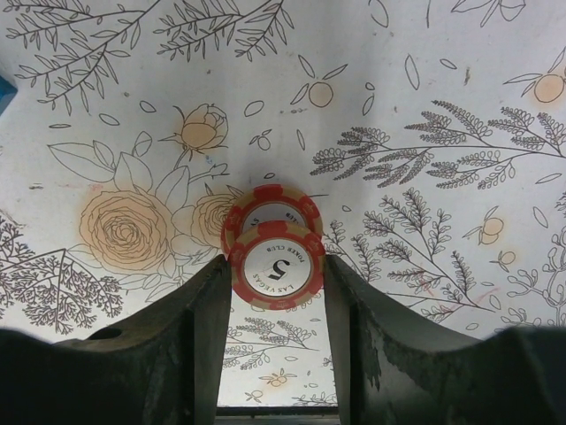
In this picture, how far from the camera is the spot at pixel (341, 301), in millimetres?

103 mm

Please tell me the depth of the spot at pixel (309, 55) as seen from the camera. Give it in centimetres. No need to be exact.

14 cm

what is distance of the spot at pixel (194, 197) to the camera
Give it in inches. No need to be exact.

6 in

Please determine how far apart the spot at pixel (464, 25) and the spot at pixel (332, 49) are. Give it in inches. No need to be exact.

2 in

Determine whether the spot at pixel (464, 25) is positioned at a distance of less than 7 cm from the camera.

no

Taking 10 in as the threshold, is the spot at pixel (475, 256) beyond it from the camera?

no

